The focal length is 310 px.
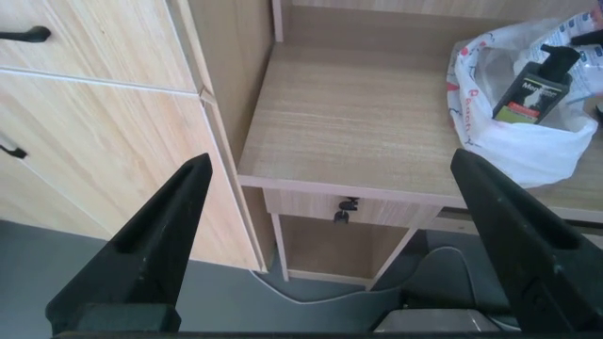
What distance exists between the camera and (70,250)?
1.15m

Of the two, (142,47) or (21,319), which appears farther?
(21,319)

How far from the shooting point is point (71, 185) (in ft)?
2.22

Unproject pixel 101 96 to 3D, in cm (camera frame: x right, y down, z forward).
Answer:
(-27.3, -10.8, 41.4)

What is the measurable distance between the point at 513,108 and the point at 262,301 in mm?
891

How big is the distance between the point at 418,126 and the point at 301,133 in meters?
0.19

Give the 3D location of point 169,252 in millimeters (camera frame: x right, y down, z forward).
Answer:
(-40, 23, 91)

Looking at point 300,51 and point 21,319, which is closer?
point 300,51

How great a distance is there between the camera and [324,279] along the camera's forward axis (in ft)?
3.38

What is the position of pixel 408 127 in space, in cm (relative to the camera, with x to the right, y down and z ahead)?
(17.1, -8.0, 51.0)

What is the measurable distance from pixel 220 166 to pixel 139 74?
0.18 metres

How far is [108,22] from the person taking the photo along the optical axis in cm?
31.8

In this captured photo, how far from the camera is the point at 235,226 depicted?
72.3 centimetres

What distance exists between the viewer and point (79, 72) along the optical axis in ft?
1.27

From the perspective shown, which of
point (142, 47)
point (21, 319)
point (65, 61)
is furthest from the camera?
point (21, 319)

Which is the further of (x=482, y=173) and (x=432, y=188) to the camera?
(x=432, y=188)

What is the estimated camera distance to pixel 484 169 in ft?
0.38

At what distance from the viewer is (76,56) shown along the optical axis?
363 mm

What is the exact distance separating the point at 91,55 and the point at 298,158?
28.8 centimetres

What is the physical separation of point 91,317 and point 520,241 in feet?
0.36

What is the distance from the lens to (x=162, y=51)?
337 mm

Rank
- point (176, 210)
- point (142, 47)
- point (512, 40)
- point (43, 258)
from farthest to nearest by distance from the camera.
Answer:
point (43, 258) → point (512, 40) → point (142, 47) → point (176, 210)
